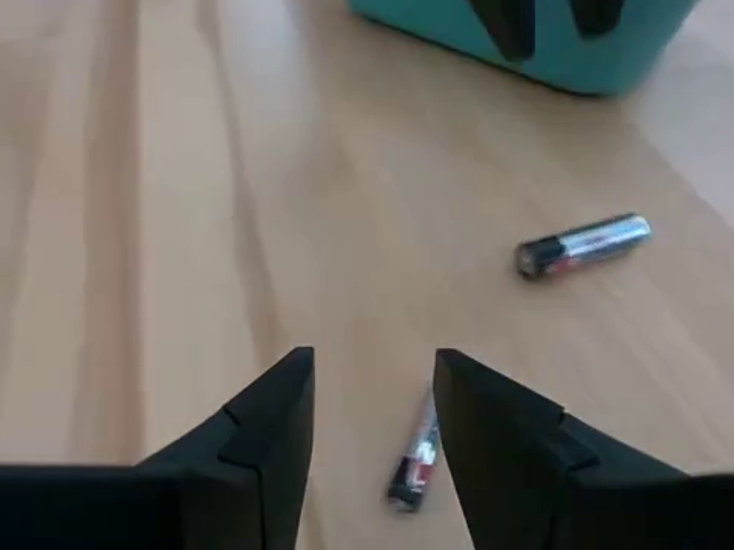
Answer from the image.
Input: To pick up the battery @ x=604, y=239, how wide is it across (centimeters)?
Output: 1.4 centimetres.
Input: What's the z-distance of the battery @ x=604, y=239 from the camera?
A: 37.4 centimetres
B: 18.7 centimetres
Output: B
